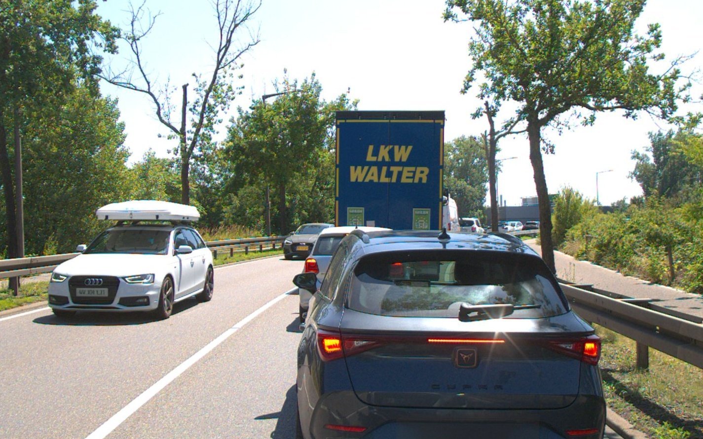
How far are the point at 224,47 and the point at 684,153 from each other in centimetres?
1562

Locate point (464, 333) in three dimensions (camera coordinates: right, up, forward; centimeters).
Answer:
(55, -53, 390)

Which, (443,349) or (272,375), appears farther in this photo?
(272,375)

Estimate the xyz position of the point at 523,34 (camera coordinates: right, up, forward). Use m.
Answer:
(3.10, 3.19, 14.49)

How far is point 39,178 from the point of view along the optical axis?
94.4ft

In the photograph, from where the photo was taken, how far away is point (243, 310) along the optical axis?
1363cm

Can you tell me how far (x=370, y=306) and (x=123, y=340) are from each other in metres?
6.79

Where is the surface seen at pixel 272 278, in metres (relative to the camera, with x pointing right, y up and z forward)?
(-2.12, -1.50, 21.13)

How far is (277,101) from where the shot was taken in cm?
3923

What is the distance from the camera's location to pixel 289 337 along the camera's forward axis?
10.8 metres

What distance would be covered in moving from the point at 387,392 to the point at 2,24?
14903mm

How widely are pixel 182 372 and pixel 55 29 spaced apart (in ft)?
35.8

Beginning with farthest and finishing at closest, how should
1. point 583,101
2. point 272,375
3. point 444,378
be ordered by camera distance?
point 583,101 > point 272,375 > point 444,378

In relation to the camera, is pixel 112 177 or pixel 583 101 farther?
pixel 112 177

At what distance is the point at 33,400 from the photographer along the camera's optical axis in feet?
21.6

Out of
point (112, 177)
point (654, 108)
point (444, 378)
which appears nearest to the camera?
point (444, 378)

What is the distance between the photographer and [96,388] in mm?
7092

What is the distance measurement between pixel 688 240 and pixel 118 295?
14847 mm

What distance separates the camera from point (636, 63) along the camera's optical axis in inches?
552

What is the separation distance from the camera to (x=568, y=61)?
14284 millimetres

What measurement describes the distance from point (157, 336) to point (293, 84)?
31514 mm

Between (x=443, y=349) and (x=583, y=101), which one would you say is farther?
(x=583, y=101)

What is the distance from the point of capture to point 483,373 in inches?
153
